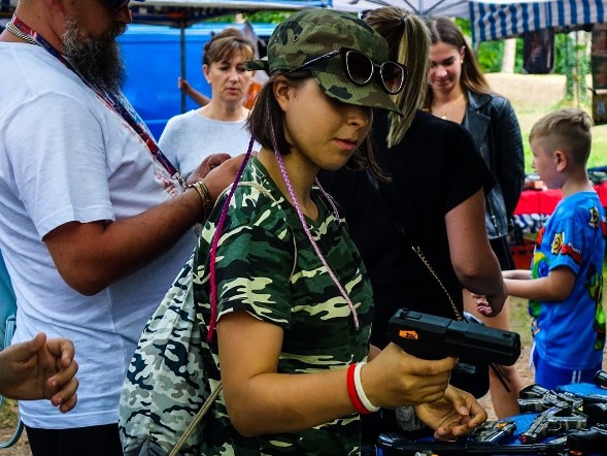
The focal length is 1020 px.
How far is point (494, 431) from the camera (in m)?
2.747
